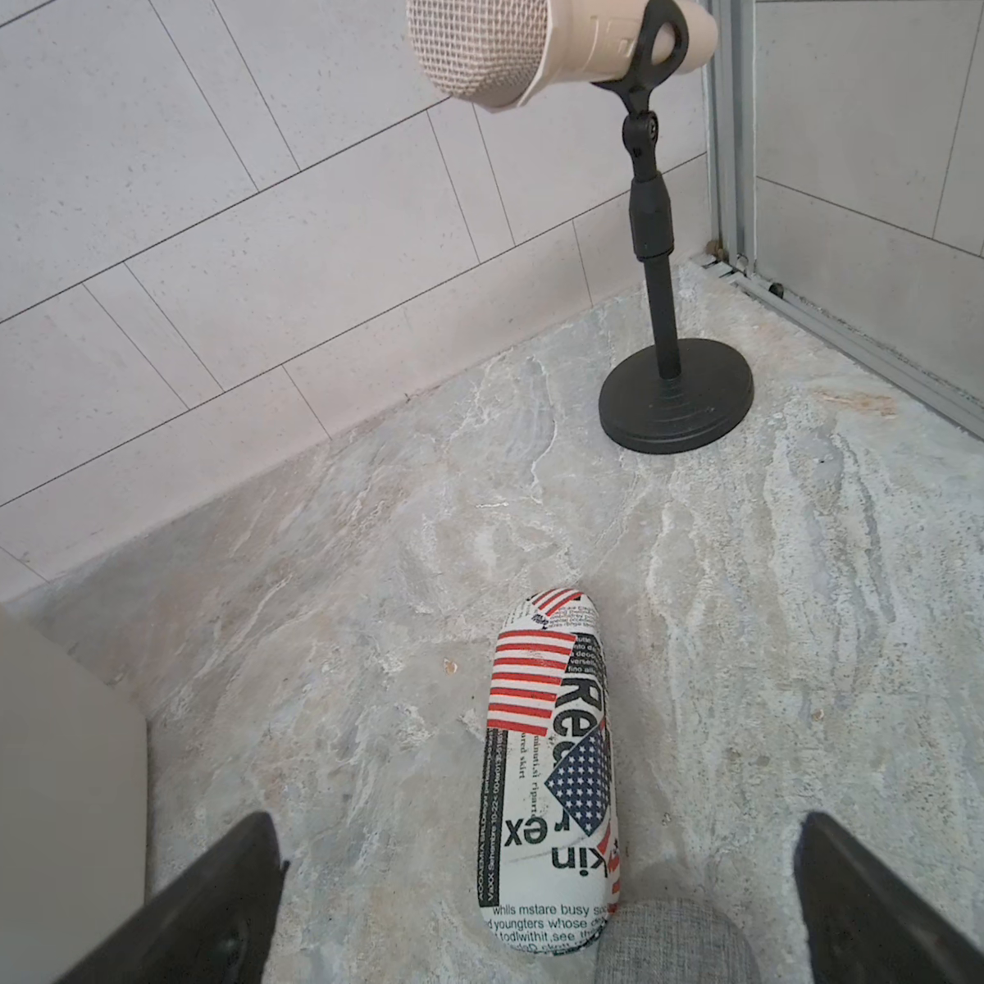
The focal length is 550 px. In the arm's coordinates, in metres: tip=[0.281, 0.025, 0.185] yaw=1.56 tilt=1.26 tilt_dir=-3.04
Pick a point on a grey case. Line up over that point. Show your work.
Grey case: at (671, 945)
Spot straight below the gripper: below the picture
Gap right in the picture ≈ 0.002 m
Gap up in the picture ≈ 0.008 m
Picture right, in the arm's axes = (cos(yaw), sin(yaw)) = (cos(1.56), sin(1.56)) = (0.011, 1.000)
Picture up, in the arm's axes = (-sin(yaw), cos(yaw)) = (-1.000, 0.011)
Move = gap right · picture right + gap up · picture up = 0.002 · (0.011, 1.000) + 0.008 · (-1.000, 0.011) = (-0.008, 0.002) m
Goal = tip + move = (0.281, 0.025) + (-0.008, 0.002) = (0.273, 0.027) m
Length of the move = √((-0.008)² + 0.002²) = 0.008 m
Lined up before moving (within 0.02 m)? 0.008 < 0.02, so yes
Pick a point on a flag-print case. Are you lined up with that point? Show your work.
Flag-print case: at (552, 765)
Spot straight below the gripper: below the picture
Gap right in the picture ≈ -0.039 m
Gap up in the picture ≈ 0.069 m
Picture right, in the arm's axes = (cos(yaw), sin(yaw)) = (cos(1.56), sin(1.56)) = (0.011, 1.000)
Picture up, in the arm's axes = (-sin(yaw), cos(yaw)) = (-1.000, 0.011)
Move = gap right · picture right + gap up · picture up = -0.039 · (0.011, 1.000) + 0.069 · (-1.000, 0.011) = (-0.069, -0.038) m
Goal = tip + move = (0.281, 0.025) + (-0.069, -0.038) = (0.212, -0.013) m
Length of the move = √((-0.069)² + (-0.038)²) = 0.079 m
Lined up (within 0.02 m)? 0.079 ≥ 0.02, so no
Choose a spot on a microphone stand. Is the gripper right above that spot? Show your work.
Microphone stand: at (673, 401)
Spot straight below the gripper: below the picture
Gap right in the picture ≈ 0.054 m
Gap up in the picture ≈ 0.309 m
Picture right, in the arm's axes = (cos(yaw), sin(yaw)) = (cos(1.56), sin(1.56)) = (0.011, 1.000)
Picture up, in the arm's axes = (-sin(yaw), cos(yaw)) = (-1.000, 0.011)
Move = gap right · picture right + gap up · picture up = 0.054 · (0.011, 1.000) + 0.309 · (-1.000, 0.011) = (-0.308, 0.057) m
Goal = tip + move = (0.281, 0.025) + (-0.308, 0.057) = (-0.027, 0.082) m
Length of the move = √((-0.308)² + 0.057²) = 0.313 m
Lined up (within 0.02 m)? 0.313 ≥ 0.02, so no
